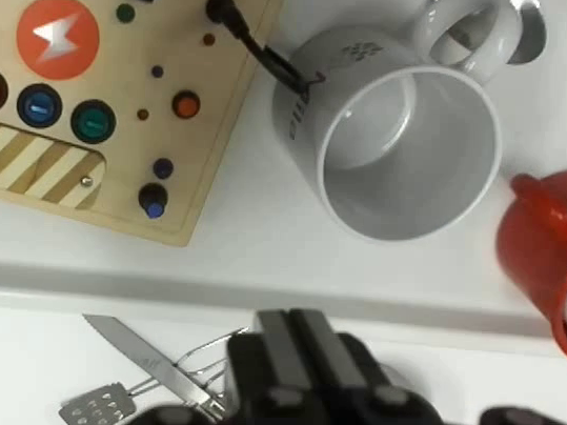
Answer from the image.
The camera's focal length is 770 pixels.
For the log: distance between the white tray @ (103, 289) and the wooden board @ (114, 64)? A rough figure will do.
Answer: Somewhere around 5 inches.
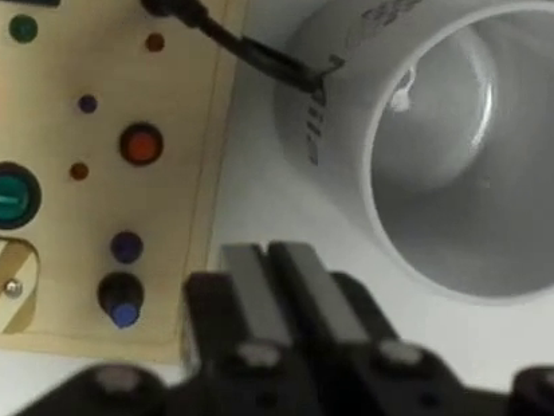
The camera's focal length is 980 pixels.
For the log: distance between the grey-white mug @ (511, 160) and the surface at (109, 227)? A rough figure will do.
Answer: Somewhere around 5 inches.
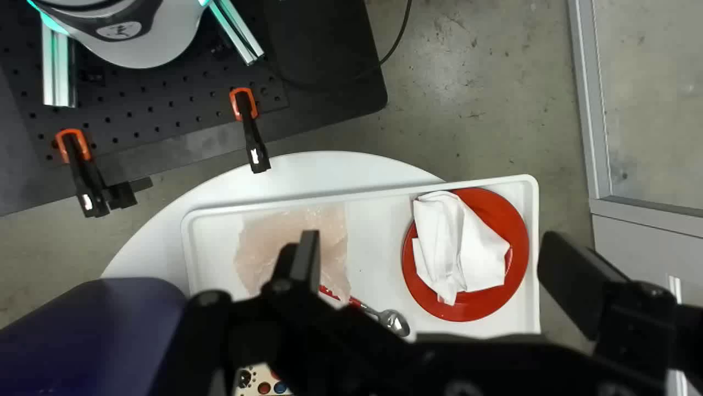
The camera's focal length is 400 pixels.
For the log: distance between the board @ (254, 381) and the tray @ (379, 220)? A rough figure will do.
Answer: Somewhere around 14 inches.
